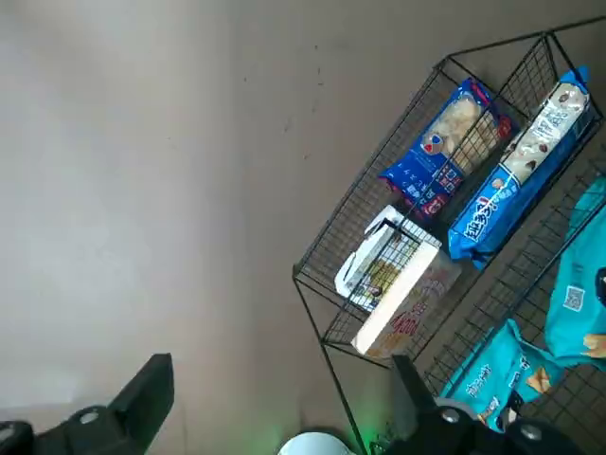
Operator: In the direction the gripper is pointing, how far off is the teal chip bag near x=575, y=326?
Robot: approx. 81 mm
Operator: In which lateral direction, left or right, does the teal chip bag near x=575, y=326 sit relative to the gripper?
Robot: right
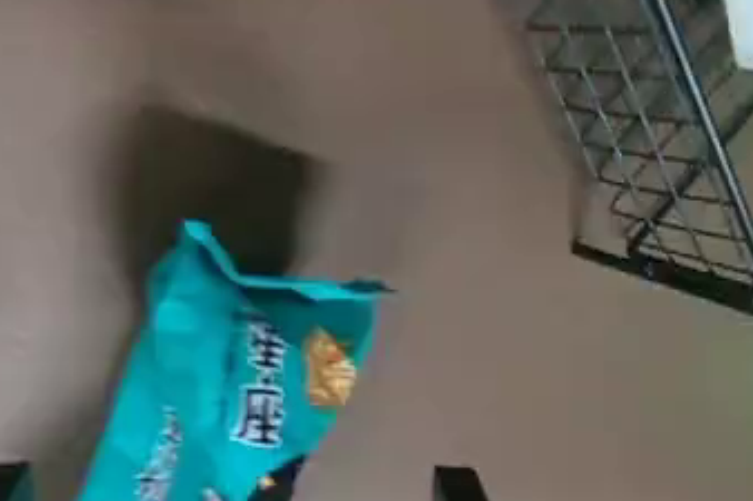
Operator: In the direction the gripper is pointing, how far off is the teal chip bag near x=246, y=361?
Robot: approx. 11 mm
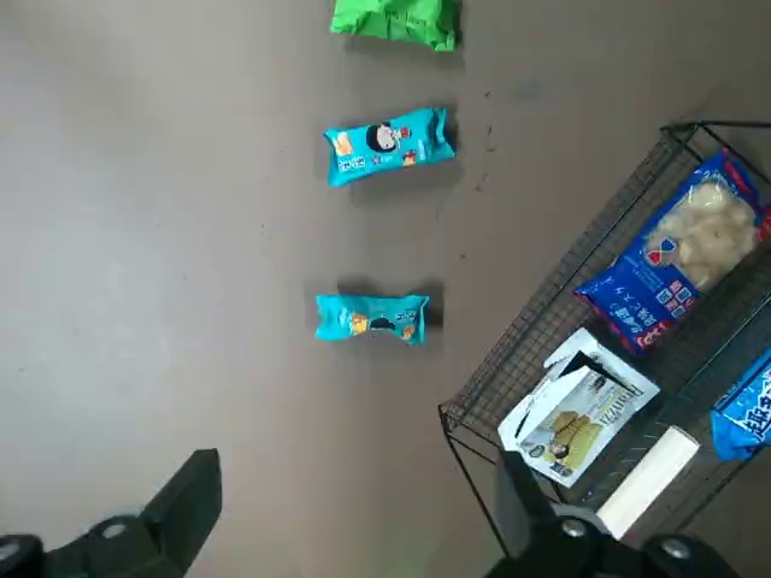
Operator: In the direction the gripper is pointing, how far off is the teal-blue chips bag near x=411, y=139?
Robot: approx. 324 mm
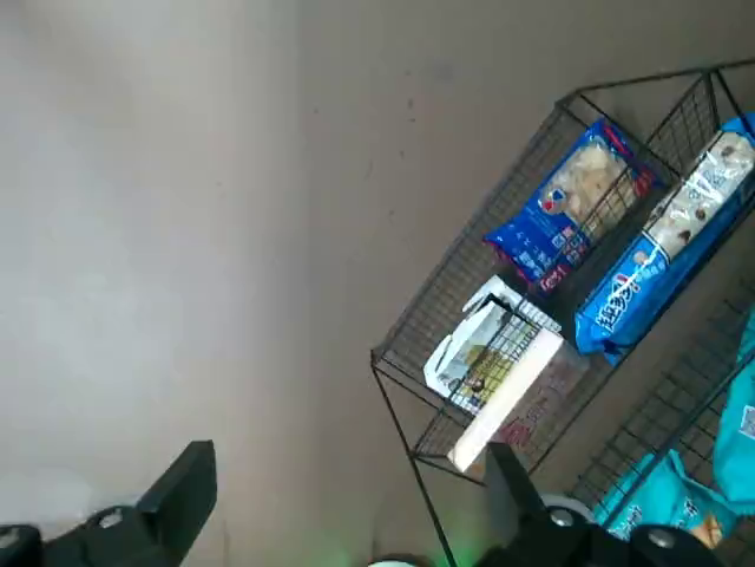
Operator: In the direction the gripper is pointing, how far off is the teal chip bag near x=735, y=442?
Robot: approx. 78 mm
